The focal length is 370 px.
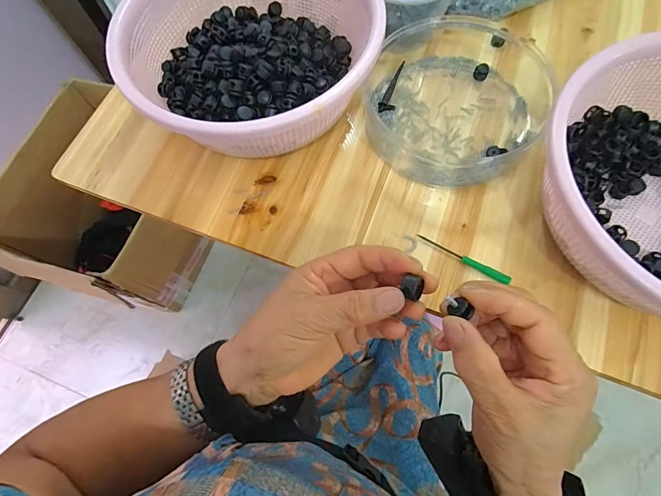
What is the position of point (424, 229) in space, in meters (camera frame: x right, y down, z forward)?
(0.100, -0.020, 0.391)

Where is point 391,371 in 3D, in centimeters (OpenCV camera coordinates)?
(9.7, 19.6, 58.0)

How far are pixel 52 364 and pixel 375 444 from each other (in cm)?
113.3

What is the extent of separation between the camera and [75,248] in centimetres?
118.6

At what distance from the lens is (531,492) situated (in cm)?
20.9

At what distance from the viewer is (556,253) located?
1.227ft

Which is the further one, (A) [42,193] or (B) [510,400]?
(A) [42,193]

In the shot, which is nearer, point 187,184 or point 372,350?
point 187,184

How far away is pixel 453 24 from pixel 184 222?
1.429 ft

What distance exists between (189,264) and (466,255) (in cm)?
95.4

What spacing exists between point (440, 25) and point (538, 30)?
0.424ft

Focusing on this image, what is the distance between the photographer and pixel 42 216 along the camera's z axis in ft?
3.441

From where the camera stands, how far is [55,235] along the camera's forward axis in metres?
1.107

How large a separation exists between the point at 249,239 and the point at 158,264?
2.006ft

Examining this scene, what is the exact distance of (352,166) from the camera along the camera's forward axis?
16.77 inches

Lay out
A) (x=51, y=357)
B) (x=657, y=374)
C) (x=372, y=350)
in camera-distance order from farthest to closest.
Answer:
(x=51, y=357) → (x=372, y=350) → (x=657, y=374)

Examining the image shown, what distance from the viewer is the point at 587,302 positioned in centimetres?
35.4

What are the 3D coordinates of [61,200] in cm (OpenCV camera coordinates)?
(-79.5, -14.1, 108.8)

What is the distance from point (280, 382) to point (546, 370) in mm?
162

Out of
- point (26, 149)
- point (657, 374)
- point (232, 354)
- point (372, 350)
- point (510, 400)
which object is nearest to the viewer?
point (510, 400)

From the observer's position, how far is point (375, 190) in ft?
1.353

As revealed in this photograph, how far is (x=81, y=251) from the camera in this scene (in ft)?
3.942

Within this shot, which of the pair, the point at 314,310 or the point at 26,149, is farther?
the point at 26,149
